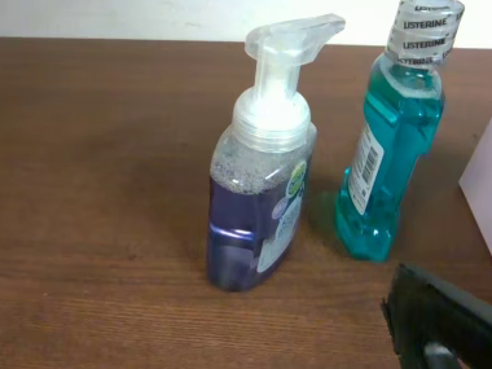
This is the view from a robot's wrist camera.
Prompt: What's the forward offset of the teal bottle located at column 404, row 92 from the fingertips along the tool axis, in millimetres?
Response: 150mm forward.

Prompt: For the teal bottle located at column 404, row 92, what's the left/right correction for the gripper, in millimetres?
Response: Close to 120mm to the right.

